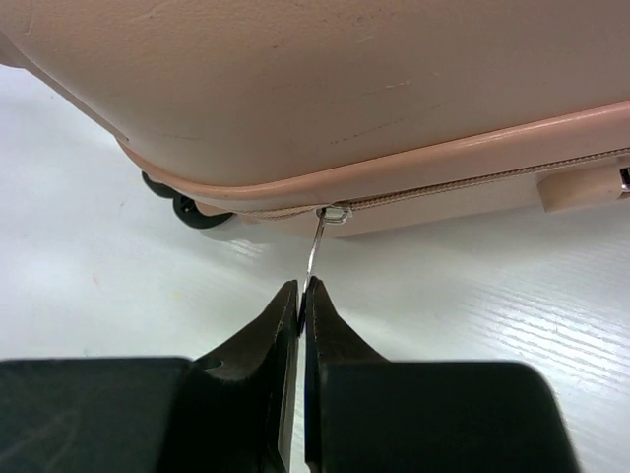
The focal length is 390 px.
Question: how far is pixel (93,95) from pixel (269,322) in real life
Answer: 8.5 centimetres

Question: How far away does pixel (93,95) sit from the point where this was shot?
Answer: 11.4 centimetres

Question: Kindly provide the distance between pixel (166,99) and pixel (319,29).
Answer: 4.9 centimetres

